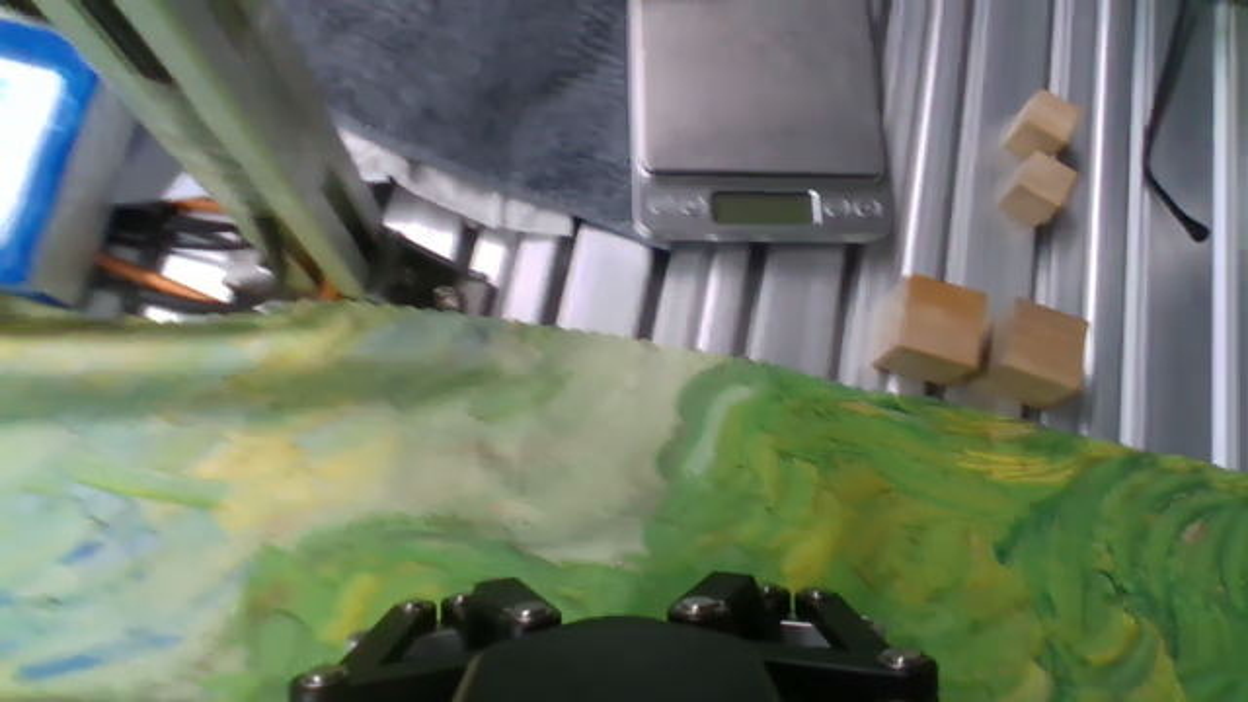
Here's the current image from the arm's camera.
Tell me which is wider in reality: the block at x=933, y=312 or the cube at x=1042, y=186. block
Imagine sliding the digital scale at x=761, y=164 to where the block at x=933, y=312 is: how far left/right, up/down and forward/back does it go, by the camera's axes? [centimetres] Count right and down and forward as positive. (6.3, 6.2, -2.2)
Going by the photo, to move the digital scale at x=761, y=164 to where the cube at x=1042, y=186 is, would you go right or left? right
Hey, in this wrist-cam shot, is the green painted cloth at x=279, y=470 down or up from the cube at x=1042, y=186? down
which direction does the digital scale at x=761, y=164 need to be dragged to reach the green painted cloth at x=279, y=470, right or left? left
